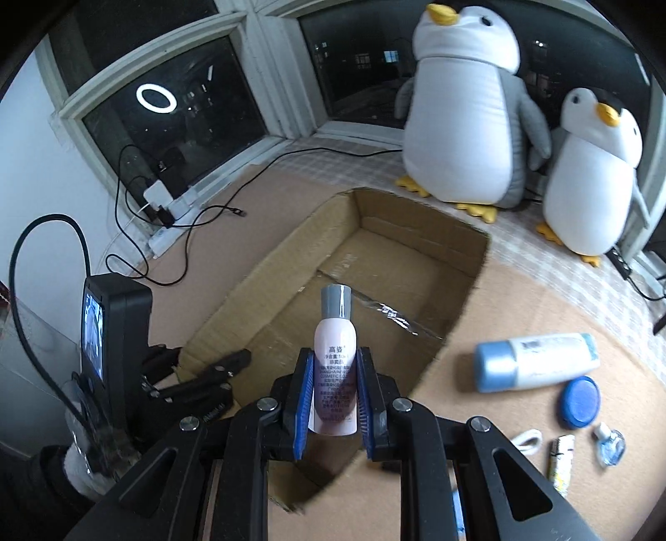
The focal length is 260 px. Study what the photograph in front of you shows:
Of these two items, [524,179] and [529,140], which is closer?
[529,140]

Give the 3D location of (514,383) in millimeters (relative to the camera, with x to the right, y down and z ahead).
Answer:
(142, 75, 155)

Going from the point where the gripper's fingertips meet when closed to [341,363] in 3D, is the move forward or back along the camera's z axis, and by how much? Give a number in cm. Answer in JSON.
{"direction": "back", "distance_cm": 2.1}

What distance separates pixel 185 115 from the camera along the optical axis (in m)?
0.385

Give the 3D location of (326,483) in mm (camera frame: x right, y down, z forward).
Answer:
(-6, 157, 163)

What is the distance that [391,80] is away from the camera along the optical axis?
0.350m

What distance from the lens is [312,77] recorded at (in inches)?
17.13

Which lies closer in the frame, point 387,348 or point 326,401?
point 326,401

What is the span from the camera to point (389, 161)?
16.01 inches

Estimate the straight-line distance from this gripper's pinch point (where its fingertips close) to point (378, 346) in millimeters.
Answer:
103

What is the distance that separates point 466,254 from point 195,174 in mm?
563

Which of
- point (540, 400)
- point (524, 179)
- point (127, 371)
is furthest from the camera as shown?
point (524, 179)

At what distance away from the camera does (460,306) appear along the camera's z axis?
222 millimetres

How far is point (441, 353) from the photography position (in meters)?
0.149

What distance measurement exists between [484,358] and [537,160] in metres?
0.247

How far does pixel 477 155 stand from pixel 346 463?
330mm

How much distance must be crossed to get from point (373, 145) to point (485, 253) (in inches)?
14.38

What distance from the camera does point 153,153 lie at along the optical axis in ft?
1.206

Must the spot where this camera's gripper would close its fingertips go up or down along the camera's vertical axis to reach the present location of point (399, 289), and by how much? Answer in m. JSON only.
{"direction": "up", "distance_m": 0.036}

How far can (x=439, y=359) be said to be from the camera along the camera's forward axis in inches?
5.83

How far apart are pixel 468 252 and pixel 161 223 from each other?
518mm

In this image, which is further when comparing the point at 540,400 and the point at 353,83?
the point at 353,83

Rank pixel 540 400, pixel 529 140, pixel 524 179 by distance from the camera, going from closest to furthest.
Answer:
pixel 540 400
pixel 529 140
pixel 524 179

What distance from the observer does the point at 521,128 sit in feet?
0.633

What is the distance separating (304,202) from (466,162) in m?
0.243

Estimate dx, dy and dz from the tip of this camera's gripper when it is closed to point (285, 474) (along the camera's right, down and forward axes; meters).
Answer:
(-0.038, 0.107, 0.029)

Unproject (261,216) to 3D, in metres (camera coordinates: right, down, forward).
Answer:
(-0.117, -0.116, 0.390)
